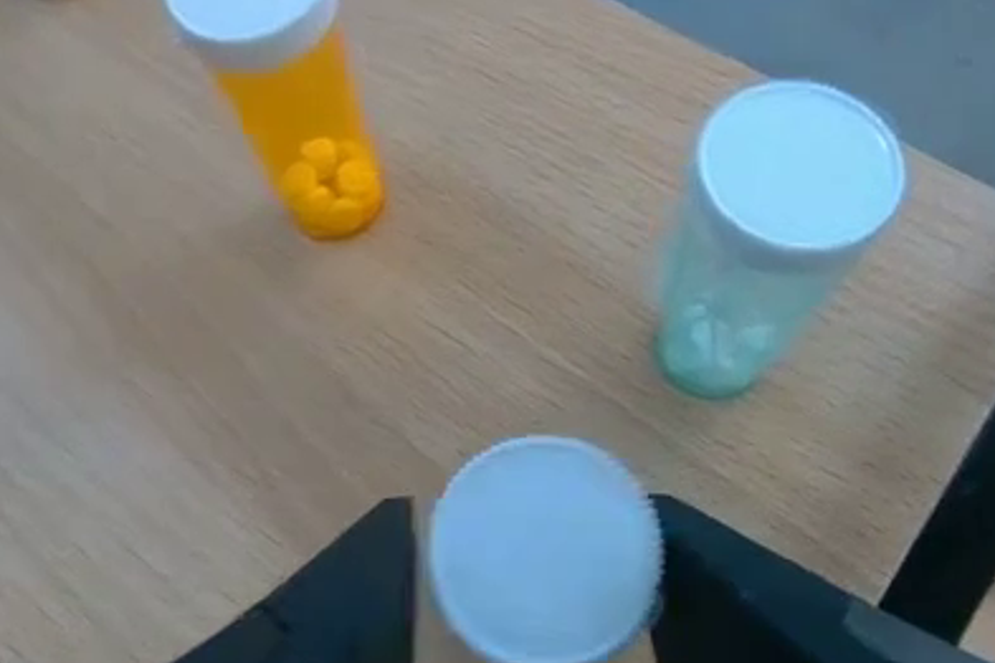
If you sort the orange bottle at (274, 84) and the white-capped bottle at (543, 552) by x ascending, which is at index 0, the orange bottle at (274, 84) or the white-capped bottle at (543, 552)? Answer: the orange bottle
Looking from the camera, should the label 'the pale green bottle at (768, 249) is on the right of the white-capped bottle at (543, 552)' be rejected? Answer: no
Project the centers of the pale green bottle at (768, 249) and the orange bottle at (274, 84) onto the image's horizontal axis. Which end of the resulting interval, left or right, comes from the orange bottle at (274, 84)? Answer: left
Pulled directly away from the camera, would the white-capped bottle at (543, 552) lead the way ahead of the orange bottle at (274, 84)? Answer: no
